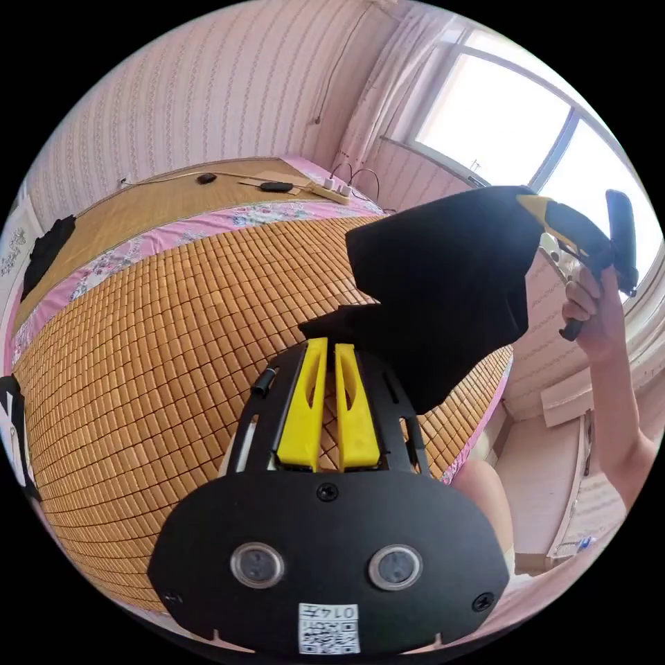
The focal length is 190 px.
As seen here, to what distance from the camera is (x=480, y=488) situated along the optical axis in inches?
11.26

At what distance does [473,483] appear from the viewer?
0.992 feet
